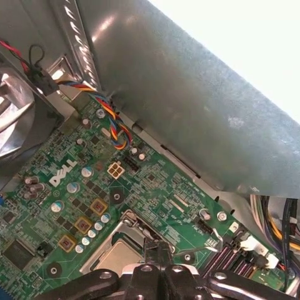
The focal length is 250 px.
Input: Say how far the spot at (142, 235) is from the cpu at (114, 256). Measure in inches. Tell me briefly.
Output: About 1.0in apart.
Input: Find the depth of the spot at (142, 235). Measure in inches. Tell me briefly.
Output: About 7.5in from the camera.
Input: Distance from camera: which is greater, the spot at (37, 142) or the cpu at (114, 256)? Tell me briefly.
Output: The cpu at (114, 256).
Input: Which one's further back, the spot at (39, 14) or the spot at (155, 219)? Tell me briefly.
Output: My answer is the spot at (155, 219).
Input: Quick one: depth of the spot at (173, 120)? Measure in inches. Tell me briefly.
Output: 5.5in from the camera.
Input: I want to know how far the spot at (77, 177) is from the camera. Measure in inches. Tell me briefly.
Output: Roughly 7.8in.
